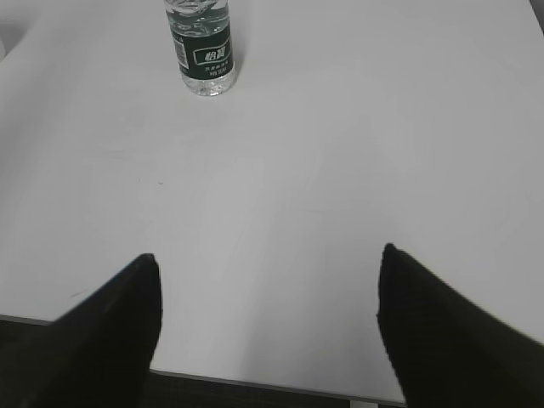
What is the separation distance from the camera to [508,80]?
49.4 centimetres

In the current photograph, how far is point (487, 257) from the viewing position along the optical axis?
14.34 inches

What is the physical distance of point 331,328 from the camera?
0.329 m

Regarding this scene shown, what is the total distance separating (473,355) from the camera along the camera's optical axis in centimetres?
7.1

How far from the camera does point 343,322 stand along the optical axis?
1.088 feet

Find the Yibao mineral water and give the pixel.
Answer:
(202, 51)

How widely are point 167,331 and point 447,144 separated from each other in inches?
12.85

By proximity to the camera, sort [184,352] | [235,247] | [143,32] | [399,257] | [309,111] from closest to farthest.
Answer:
[399,257], [184,352], [235,247], [309,111], [143,32]

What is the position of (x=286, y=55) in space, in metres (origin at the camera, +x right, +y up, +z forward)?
(0.016, 0.164, 0.515)

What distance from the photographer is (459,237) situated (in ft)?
1.229

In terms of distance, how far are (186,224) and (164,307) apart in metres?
0.076

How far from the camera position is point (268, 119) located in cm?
45.4

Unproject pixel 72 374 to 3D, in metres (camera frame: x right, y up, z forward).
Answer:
(-0.033, -0.031, 0.069)

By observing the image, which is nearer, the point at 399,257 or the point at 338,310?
the point at 399,257

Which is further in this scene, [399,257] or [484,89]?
[484,89]

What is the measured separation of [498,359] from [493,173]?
0.393 meters

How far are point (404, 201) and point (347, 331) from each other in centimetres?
13.8

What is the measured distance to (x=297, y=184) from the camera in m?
0.405
